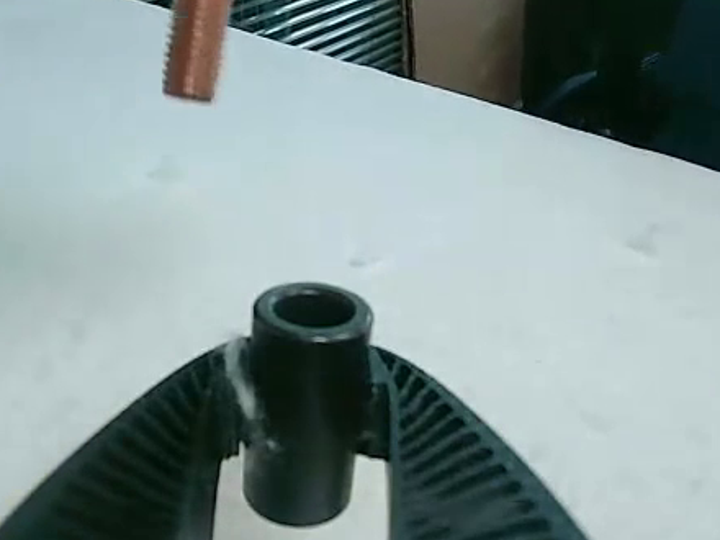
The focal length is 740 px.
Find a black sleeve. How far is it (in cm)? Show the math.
Position in the image: (306, 396)
Opposite edges: (299, 283), (299, 526)
Size in pixels = 526 − 283 = 243 px
Actual size ≈ 4.3 cm
Distance from the camera = focal length × actual size ÷ size in pixels = 740 × 4.3 ÷ 243 = 13.1 cm
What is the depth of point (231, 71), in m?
0.526
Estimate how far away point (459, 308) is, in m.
0.320
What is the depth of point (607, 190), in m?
0.403
